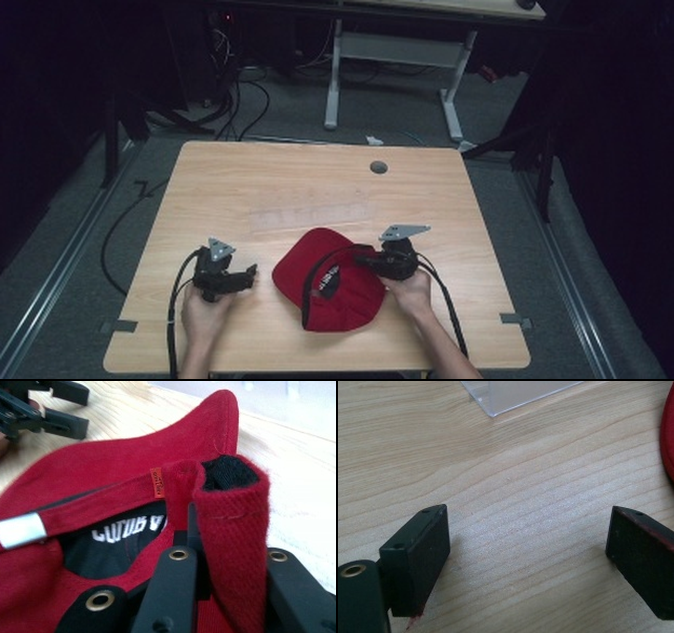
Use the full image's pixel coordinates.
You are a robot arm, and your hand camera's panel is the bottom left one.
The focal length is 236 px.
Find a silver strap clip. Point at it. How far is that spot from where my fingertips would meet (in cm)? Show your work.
Where the fingertips would meet: pixel (213, 524), depth ≈ 11.2 cm
Silver strap clip: pixel (18, 530), depth ≈ 14.9 cm
Ahead = object depth - fingertip depth = 14.9 - 11.2 = 3.7 cm
Right of the fingertips ≈ -12.1 cm
Down from the fingertips ≈ 0.6 cm
Straight-line distance = √(ahead² + right² + down²) = √(3.7² + (-12.1)² + 0.6²) = 12.7 cm
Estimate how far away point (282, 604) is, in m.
0.061
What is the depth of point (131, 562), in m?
0.156
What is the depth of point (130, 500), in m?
0.168
